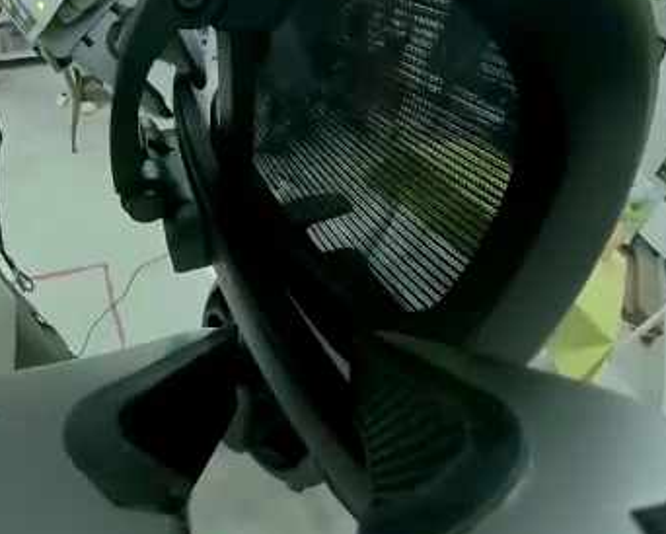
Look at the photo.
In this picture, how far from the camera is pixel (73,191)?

1.254 m

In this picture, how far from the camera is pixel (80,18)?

0.121 m

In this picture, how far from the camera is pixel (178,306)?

1.155 m

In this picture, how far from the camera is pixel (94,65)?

0.143 m

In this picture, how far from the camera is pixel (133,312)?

1.068 m

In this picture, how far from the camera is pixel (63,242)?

1.098 m

